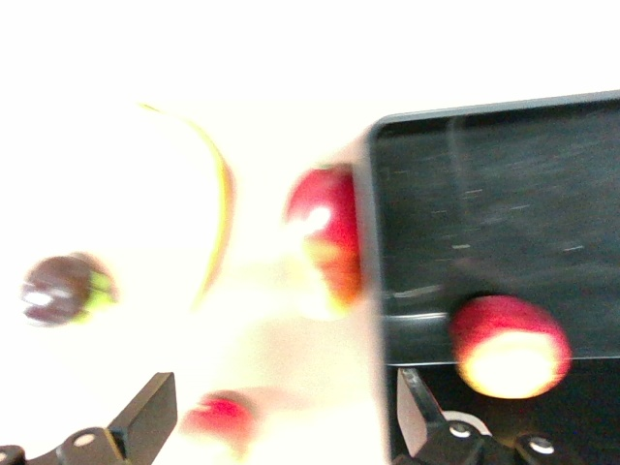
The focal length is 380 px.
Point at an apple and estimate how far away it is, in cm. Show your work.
Location: (511, 348)
Endpoints: (501, 296), (521, 397)
Size in the image = √((521 − 501)² + (397 − 296)²) = 103 px
True size ≈ 7.4 cm
Depth = focal length × true size / size in the image = 380 × 7.4 / 103 = 27.3 cm
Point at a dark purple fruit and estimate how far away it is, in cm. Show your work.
Location: (56, 286)
Endpoints: (56, 257), (56, 324)
Size in the image = 324 − 257 = 67 px
True size ≈ 5.6 cm
Depth = focal length × true size / size in the image = 380 × 5.6 / 67 = 31.8 cm
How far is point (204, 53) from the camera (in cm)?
26.8
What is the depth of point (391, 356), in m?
0.346
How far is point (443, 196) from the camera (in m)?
0.290
